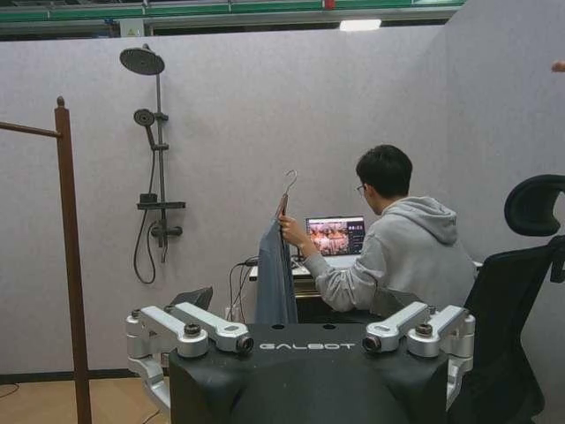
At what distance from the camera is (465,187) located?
1.97 meters

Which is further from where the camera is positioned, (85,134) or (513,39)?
(85,134)

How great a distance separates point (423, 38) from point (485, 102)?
66.4cm

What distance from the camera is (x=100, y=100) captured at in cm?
217.4

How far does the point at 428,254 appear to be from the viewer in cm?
108.5

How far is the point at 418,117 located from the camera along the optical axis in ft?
7.08

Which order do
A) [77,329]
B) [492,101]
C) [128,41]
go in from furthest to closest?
[128,41] → [492,101] → [77,329]

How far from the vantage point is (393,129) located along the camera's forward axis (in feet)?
7.10

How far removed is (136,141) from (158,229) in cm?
57.4

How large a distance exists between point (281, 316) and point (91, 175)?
1685 millimetres

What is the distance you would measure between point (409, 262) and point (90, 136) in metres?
2.05

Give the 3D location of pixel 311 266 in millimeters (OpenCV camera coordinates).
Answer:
(111, 180, 1224)

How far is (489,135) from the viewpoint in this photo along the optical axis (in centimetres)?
174.0

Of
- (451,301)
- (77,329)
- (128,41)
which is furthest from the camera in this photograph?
(128,41)

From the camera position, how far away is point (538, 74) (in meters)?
1.42

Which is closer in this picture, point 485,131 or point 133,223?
point 485,131

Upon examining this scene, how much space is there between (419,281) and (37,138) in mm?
2345

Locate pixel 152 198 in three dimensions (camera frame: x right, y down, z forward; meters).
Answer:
(-0.771, -0.103, 2.096)

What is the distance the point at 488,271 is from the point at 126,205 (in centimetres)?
200.4

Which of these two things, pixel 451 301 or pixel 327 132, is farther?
pixel 327 132

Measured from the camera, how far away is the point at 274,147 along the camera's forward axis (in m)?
2.17

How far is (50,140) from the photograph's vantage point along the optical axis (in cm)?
217.4

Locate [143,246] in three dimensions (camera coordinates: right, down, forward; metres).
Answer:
(-0.861, 0.194, 2.189)
